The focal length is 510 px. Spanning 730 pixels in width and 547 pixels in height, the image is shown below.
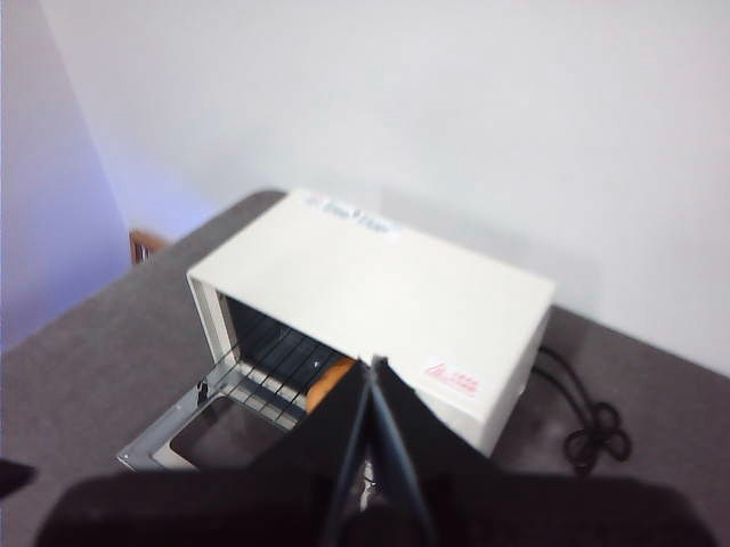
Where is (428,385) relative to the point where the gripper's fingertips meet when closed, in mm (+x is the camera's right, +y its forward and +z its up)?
(48, 321, -75)

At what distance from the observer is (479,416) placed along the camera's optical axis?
436mm

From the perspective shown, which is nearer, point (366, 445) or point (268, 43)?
point (366, 445)

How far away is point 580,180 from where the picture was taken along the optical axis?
66.3 centimetres

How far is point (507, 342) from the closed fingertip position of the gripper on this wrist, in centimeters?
38.3

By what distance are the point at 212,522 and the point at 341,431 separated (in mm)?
40

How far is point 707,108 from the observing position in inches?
21.13

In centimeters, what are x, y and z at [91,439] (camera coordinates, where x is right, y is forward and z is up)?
(-35.2, 64.4, -21.0)

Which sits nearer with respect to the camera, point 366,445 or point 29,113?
point 366,445

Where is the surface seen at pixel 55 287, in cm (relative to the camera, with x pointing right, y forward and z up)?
(-88.5, 143.5, -4.5)

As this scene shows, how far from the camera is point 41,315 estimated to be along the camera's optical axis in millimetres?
1440

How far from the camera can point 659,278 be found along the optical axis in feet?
2.25

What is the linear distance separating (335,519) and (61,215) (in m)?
1.52

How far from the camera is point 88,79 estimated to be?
3.861 feet

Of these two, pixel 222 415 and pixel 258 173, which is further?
pixel 258 173

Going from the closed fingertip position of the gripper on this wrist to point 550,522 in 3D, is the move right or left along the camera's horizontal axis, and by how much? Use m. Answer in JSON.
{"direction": "right", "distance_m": 0.018}

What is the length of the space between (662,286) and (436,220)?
337 millimetres

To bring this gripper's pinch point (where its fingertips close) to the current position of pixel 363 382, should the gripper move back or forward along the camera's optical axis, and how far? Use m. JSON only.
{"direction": "back", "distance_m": 0.021}

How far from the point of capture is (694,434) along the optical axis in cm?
64.5

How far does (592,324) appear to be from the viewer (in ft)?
2.57

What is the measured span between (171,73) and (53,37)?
0.40 metres

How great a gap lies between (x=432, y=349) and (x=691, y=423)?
40.6 centimetres

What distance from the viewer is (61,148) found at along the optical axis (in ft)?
4.19

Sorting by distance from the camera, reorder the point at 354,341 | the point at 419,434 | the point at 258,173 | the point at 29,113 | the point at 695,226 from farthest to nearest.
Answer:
the point at 29,113 > the point at 258,173 > the point at 695,226 > the point at 354,341 > the point at 419,434

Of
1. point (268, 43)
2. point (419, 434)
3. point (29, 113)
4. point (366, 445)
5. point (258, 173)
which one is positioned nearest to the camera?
point (419, 434)

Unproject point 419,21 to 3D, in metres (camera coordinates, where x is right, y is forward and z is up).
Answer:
(0.057, 0.654, 0.318)

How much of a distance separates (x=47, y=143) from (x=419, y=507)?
1.46 meters
